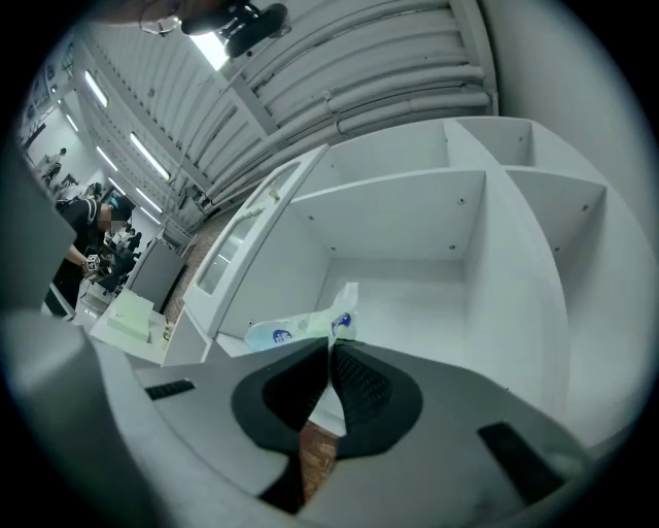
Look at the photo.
how far is it the point at (299, 314) to the point at (362, 164)
(in centimeters) approx. 52.2 centimeters
Which is closer to where the photo was taken from, the point at (249, 296) or the point at (367, 260)? the point at (249, 296)
Estimate the camera's range to the point at (249, 128). (in centimeters) approx. 129.9 centimeters
What depth would a depth sensor at the camera report for the point at (299, 314) in centimeters? approx. 38.4 centimeters
how far the point at (249, 296) from the point at (249, 128)
(in centimeters) approx. 201.5 centimeters
Please compute the straight-line distance between the point at (285, 153) and the point at (361, 134). (in centimeters) approx. 65.0 centimeters
Depth of the point at (361, 134) from the viewer in centimeters? approx. 86.2 centimeters
